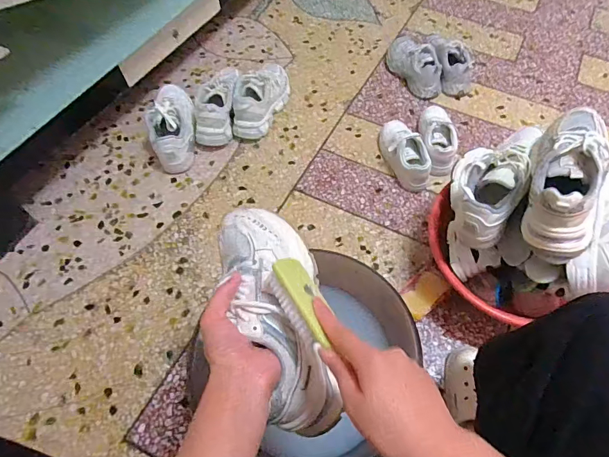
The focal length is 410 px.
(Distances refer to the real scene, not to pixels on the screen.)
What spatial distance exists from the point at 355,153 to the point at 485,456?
0.918 metres

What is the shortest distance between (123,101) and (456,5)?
48.51 inches

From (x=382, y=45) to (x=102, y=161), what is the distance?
0.960 meters

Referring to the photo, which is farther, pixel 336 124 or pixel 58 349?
pixel 336 124

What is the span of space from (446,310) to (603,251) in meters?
0.334

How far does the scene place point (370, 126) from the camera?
1.170 meters

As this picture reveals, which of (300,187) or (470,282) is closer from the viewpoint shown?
(470,282)

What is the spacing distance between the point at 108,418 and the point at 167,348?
0.161 meters

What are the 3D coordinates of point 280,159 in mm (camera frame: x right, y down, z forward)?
(-63, -190, 1128)

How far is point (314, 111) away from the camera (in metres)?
1.221

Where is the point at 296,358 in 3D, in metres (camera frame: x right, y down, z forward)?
(-0.008, 0.132, 0.416)

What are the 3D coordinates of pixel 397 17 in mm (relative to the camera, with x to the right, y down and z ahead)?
(343, -777, 1465)

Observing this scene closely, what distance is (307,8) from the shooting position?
1535 mm

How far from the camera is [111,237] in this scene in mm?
1056

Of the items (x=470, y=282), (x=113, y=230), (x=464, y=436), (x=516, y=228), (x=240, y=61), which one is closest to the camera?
(x=464, y=436)

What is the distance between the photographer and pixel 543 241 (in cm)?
61.0

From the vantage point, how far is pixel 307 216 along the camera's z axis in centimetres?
100.7

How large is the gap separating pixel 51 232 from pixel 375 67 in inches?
41.40

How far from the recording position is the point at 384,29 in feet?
4.689

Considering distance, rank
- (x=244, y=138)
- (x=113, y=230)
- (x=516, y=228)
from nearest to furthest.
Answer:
(x=516, y=228) < (x=113, y=230) < (x=244, y=138)

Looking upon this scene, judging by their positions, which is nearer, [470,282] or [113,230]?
[470,282]

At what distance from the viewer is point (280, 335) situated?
1.357ft

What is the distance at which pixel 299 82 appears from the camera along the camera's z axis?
1.303 meters
